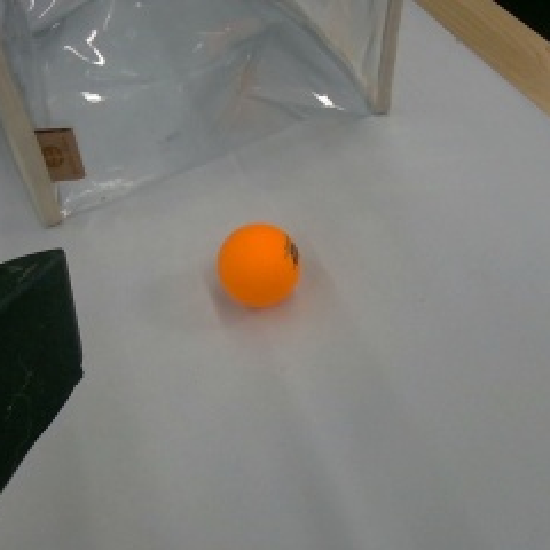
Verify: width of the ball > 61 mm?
No.

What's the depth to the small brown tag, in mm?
249

